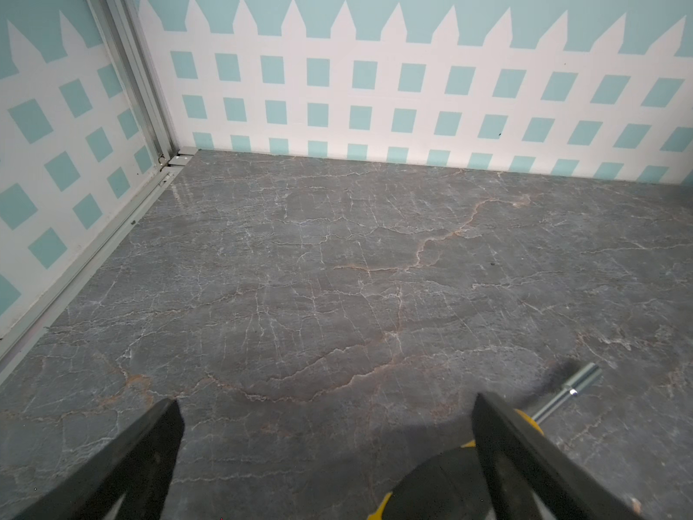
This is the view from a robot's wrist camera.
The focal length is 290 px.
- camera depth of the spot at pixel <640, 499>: 17.4 cm
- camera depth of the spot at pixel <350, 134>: 40.7 cm
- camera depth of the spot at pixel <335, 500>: 15.8 cm
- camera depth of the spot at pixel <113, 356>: 19.6 cm
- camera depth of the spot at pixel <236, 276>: 25.1 cm
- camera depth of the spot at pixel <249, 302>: 23.5 cm
